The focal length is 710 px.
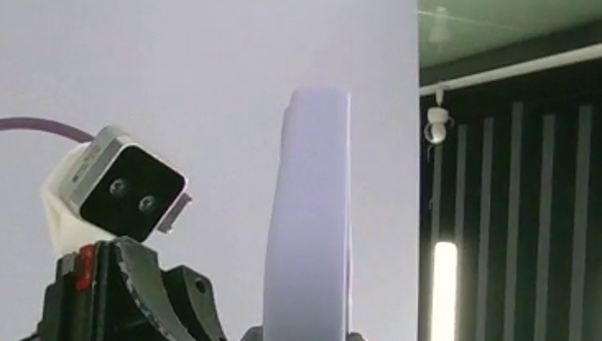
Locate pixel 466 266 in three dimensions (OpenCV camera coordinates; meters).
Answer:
(0.650, 0.377, 2.748)

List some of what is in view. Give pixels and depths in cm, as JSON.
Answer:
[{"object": "phone", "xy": [308, 275], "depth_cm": 10.9}]

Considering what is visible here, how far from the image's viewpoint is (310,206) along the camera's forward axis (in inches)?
4.55

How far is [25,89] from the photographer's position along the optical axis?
811mm

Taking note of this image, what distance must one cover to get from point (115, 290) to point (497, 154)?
8.212 ft

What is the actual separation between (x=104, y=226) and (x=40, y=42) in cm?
56.7

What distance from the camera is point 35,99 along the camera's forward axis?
815mm

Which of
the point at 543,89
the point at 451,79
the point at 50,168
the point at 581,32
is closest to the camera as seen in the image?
the point at 50,168

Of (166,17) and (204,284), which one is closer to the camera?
(204,284)

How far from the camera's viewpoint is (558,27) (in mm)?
2147

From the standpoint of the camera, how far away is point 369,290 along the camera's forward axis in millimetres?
973

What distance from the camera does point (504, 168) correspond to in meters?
2.626

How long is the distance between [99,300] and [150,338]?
0.084 feet

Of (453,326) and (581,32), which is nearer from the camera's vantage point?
(581,32)

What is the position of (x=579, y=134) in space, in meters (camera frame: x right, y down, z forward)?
(0.887, -0.113, 2.250)

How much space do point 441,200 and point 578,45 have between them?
3.214ft

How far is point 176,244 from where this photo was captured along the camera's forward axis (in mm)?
871

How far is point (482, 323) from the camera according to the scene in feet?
8.601
